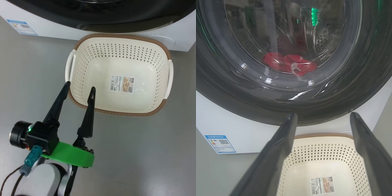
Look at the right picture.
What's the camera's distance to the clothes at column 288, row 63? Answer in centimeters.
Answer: 41.1
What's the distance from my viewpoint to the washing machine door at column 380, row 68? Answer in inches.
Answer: 10.1
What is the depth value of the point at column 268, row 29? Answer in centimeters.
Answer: 36.6
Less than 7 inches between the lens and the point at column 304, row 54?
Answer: no
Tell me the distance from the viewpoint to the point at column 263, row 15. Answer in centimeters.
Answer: 34.4
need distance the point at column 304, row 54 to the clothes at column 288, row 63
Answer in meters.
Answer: 0.055
